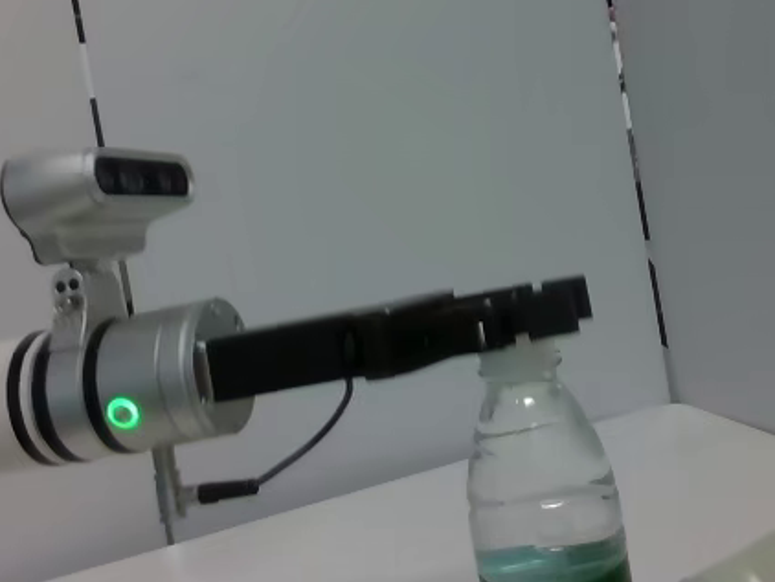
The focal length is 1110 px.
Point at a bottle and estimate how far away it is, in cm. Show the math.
Pixel: (546, 498)
Opposite edges: (466, 477), (608, 459)
Size in pixels = √((608 - 466)² + (477 - 459)²) = 143 px
True size ≈ 5.7 cm
Depth = focal length × true size / size in pixels = 1110 × 5.7 / 143 = 44.2 cm
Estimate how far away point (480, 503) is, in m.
0.437
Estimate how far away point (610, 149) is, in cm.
91.1
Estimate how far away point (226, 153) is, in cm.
80.9
